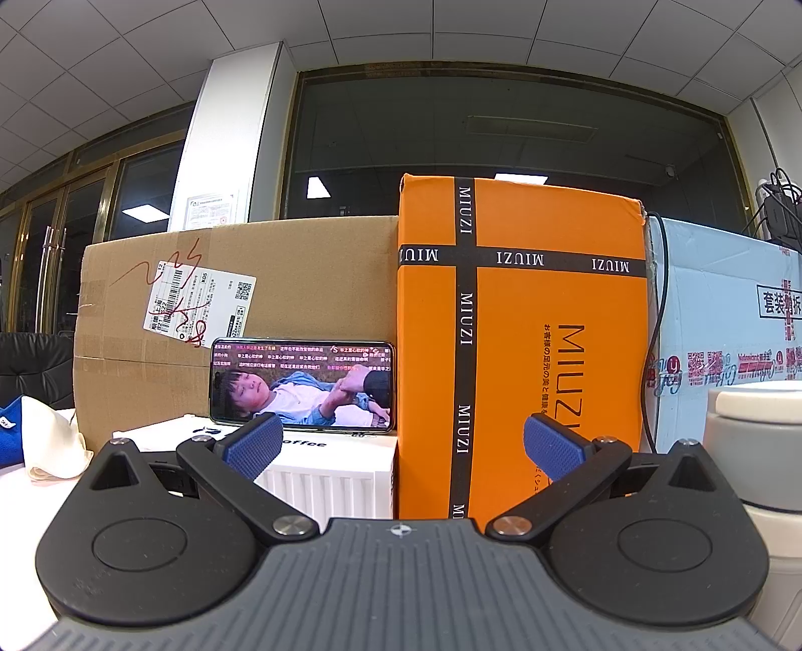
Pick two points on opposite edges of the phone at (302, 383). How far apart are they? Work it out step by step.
True size ≈ 7.3 cm
Edge pixels: (301, 428), (303, 340)
Size in the image = √((303 - 301)² + (428 - 340)²) = 88 px
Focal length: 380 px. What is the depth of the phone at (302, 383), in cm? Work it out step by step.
Distance = focal length · true size / size in the image = 380 · 7.3 / 88 = 31.5 cm
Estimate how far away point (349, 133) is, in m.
2.715
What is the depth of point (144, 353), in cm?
33.3
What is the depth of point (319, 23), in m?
1.562
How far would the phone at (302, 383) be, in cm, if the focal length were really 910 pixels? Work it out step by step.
Distance = focal length · true size / size in the image = 910 · 7.3 / 88 = 75.5 cm
